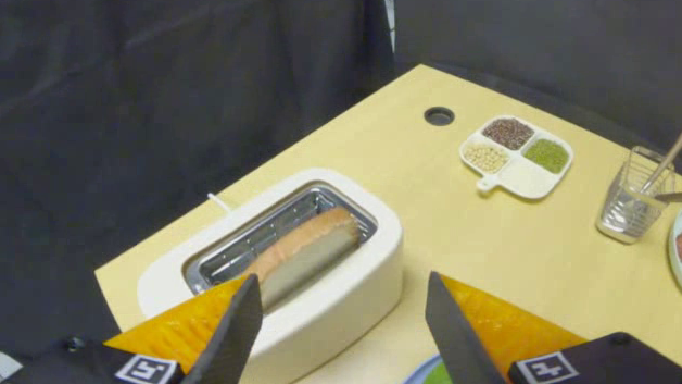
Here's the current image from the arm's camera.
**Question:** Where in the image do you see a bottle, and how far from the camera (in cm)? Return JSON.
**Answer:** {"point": null, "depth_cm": null}

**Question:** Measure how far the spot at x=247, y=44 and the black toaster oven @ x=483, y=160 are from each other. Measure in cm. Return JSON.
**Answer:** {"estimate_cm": null}

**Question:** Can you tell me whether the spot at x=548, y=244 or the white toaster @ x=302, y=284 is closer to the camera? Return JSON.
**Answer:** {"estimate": "white toaster @ x=302, y=284"}

